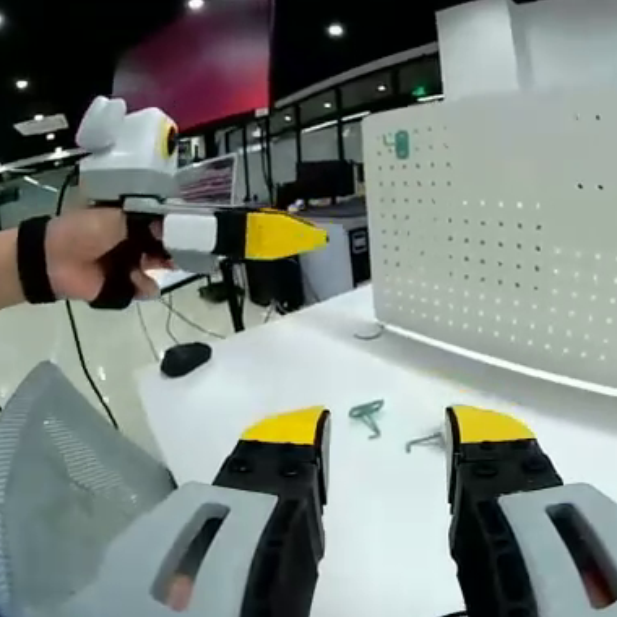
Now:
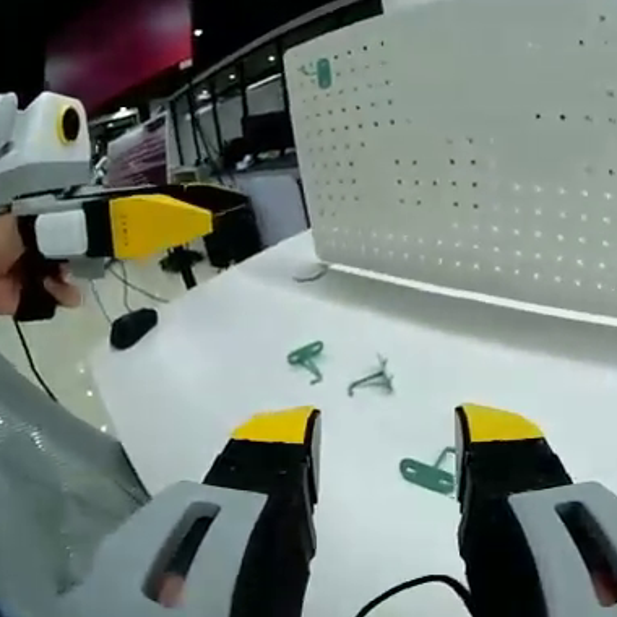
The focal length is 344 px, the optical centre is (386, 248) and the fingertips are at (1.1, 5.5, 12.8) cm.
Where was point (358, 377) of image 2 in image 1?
[416, 436]
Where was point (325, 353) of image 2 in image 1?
[384, 410]
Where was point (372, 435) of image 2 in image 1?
[427, 489]
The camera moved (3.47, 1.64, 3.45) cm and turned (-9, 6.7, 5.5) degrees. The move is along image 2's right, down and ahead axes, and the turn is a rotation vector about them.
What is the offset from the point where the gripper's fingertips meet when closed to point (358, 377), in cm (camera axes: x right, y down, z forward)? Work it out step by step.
Same point in image 1: (416, 436)
Lens distortion: too large to triangulate
Depth: about 33.1 cm
Right of the camera: about -2.9 cm
Down from the camera: about 13.1 cm
From the fingertips = (right, down, depth) - fingertips = (-2.9, 13.1, 33.1) - (1.1, 5.5, 12.8) = (-4.0, 7.6, 20.3) cm
Between the fingers? no
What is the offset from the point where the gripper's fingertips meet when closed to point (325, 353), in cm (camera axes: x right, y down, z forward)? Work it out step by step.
Same point in image 1: (384, 410)
Lens distortion: too large to triangulate
Depth: about 37.6 cm
Right of the camera: about -7.0 cm
Down from the camera: about 12.0 cm
From the fingertips = (right, down, depth) - fingertips = (-7.0, 12.0, 37.6) - (1.1, 5.5, 12.8) = (-8.1, 6.5, 24.8) cm
Between the fingers? no
